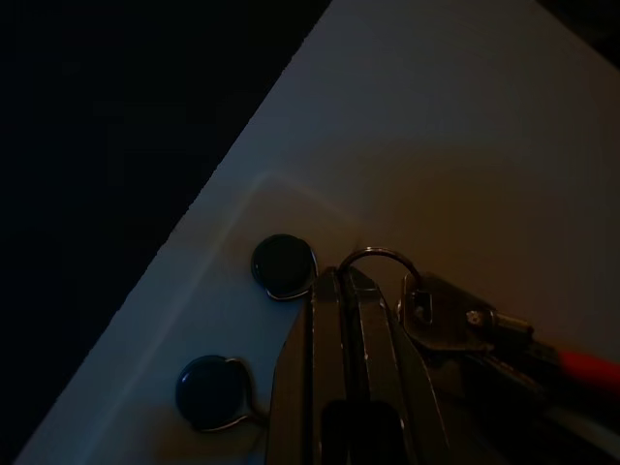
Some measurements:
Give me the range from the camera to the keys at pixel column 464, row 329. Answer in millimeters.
107 mm
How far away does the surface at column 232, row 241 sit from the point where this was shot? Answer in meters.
0.126 m
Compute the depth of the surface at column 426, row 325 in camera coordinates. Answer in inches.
4.2 in
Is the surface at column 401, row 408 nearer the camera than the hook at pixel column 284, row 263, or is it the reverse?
The surface at column 401, row 408
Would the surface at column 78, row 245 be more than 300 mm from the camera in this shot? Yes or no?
No
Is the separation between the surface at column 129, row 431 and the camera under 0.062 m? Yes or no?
No
